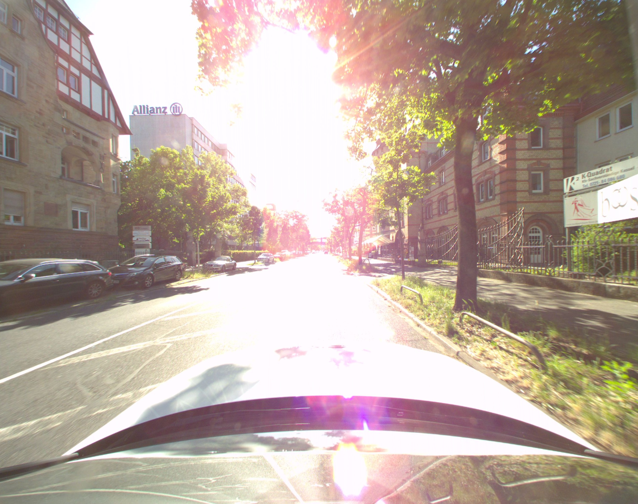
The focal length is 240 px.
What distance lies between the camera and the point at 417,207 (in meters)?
31.3

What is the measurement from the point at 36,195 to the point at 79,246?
150 inches

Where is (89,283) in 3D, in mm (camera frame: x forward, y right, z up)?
(8635, -8474, -1169)

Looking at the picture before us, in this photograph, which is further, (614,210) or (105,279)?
(105,279)

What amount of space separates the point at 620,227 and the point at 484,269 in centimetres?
413

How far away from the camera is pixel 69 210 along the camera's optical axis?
15.9 meters

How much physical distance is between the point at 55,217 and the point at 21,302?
40.7ft

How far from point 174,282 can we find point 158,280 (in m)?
1.10

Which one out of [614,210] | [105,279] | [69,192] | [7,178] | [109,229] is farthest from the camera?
[109,229]

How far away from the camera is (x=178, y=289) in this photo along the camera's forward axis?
35.6 feet

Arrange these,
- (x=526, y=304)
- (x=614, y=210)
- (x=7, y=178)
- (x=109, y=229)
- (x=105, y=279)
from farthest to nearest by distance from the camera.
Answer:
(x=109, y=229) → (x=7, y=178) → (x=105, y=279) → (x=614, y=210) → (x=526, y=304)

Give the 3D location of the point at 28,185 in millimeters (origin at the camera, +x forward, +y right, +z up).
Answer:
(13791, -17010, 3683)

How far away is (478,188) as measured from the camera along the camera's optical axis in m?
20.0

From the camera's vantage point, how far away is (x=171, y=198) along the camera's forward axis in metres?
15.9

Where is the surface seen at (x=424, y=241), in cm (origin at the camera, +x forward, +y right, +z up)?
(1674, 709, 64)

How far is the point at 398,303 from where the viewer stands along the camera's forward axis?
6.57m

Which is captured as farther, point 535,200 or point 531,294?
point 535,200

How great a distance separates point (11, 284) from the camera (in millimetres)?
6480

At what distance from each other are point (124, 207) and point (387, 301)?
3407cm

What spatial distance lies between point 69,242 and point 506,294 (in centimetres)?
2386

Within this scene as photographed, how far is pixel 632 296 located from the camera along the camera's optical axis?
539 cm

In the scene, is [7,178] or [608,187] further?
[7,178]

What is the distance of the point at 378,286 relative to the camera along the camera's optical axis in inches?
377
